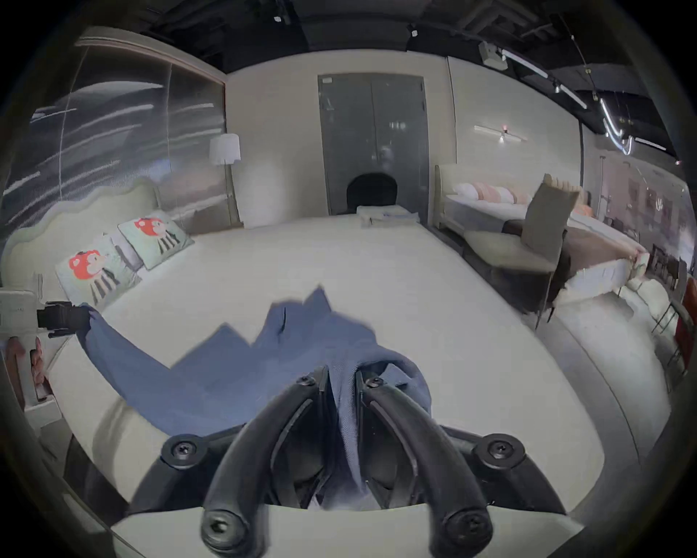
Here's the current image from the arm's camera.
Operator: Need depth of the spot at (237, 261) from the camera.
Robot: About 74.0 cm.
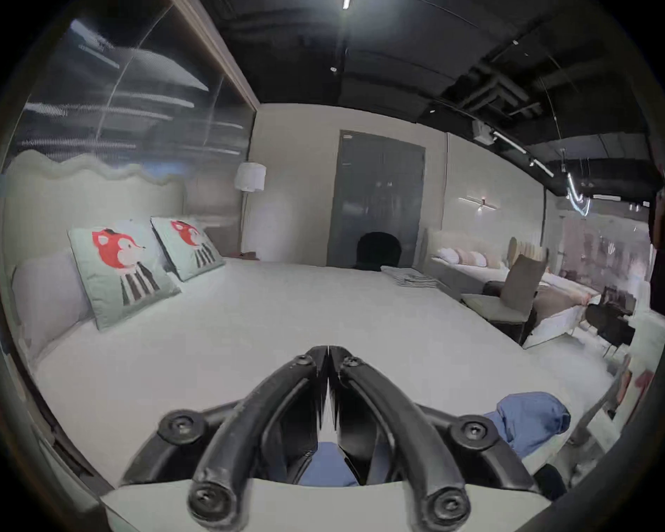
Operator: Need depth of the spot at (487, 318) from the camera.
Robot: About 100.6 cm.
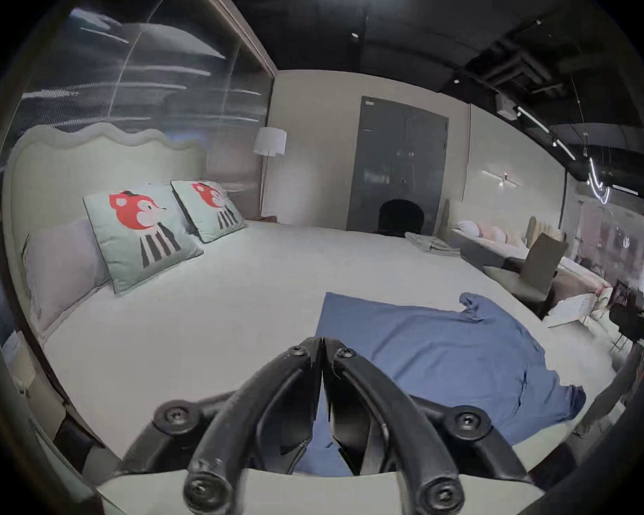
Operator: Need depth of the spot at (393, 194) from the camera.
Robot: About 281.0 cm.
